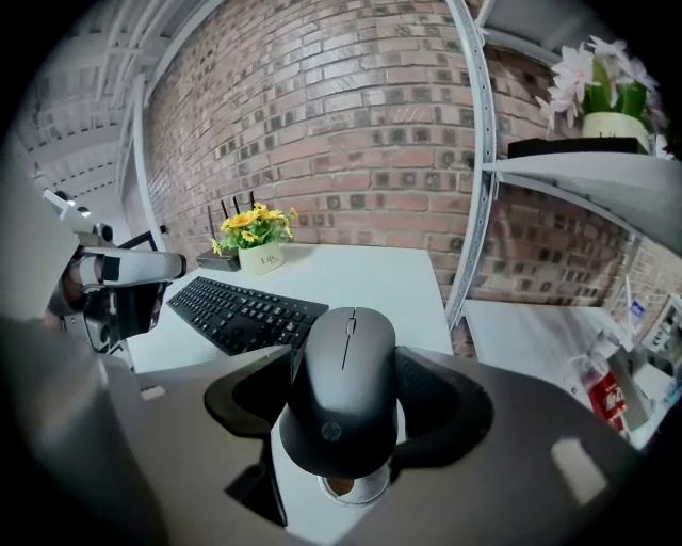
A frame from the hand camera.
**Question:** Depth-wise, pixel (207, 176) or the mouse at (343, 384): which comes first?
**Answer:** the mouse at (343, 384)

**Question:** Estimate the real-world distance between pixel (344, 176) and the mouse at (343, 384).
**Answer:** around 0.503m

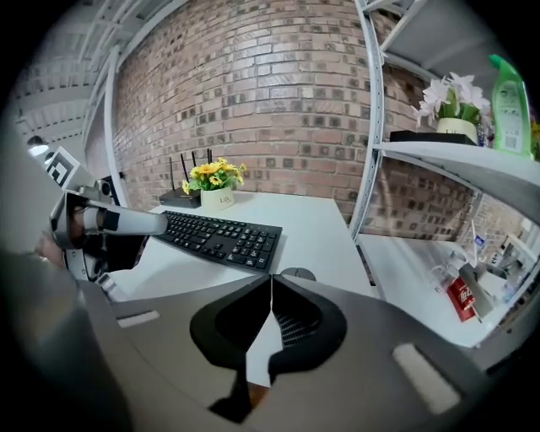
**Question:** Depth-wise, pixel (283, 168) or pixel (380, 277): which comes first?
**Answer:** pixel (380, 277)

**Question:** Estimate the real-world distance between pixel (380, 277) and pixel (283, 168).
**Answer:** around 0.564m

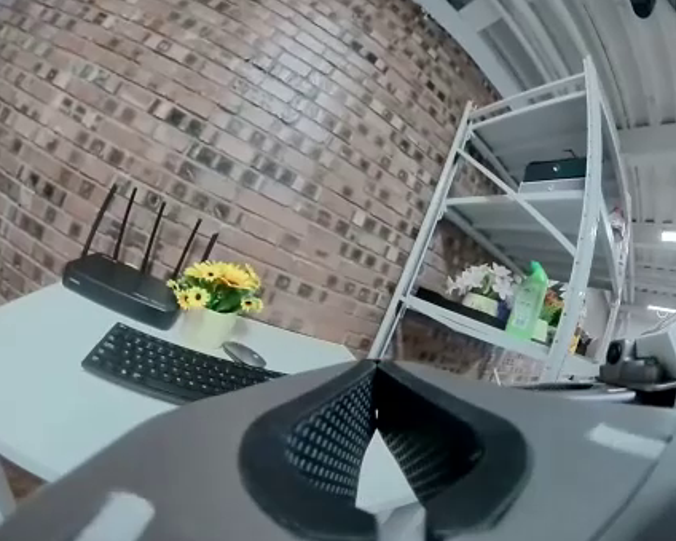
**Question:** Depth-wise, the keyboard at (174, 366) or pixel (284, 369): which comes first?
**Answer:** the keyboard at (174, 366)

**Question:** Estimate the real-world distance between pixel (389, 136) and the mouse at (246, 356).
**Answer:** around 0.859m

